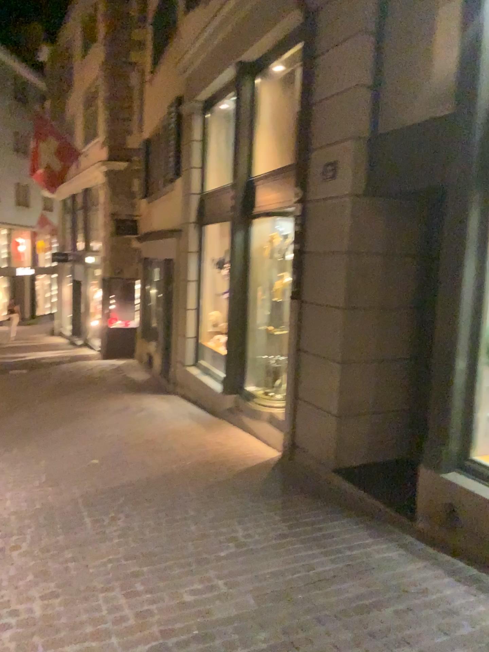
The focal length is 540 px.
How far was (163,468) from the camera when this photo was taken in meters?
4.96

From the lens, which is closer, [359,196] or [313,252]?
[359,196]

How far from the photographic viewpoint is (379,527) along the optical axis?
149 inches

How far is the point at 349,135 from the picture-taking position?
452 cm

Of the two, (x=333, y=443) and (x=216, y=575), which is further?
(x=333, y=443)

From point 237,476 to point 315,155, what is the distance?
2.90 metres

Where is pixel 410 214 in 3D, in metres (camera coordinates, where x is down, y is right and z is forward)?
(-0.85, 1.35, 4.40)

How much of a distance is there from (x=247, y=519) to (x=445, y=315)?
1989mm

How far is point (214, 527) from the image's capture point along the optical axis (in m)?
3.74

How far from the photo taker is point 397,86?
4.24m

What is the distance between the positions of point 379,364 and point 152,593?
284 centimetres

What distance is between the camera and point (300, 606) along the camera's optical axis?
9.18 ft

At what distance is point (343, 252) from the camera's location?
15.0ft

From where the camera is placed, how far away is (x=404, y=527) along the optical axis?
3.77 metres

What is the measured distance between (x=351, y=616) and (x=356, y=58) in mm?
4025

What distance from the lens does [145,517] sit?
3904 mm

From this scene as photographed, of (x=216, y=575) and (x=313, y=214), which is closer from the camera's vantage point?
(x=216, y=575)

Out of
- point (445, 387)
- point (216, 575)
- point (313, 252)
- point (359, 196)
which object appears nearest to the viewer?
point (216, 575)

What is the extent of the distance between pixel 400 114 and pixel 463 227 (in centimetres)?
123

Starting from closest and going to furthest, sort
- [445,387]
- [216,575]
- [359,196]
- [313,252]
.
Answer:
[216,575] < [445,387] < [359,196] < [313,252]

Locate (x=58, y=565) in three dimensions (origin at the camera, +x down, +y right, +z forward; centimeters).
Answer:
(145, -109, 319)

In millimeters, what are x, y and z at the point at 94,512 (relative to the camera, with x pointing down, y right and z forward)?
(1419, -1097, 3984)

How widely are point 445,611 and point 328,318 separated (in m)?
2.54
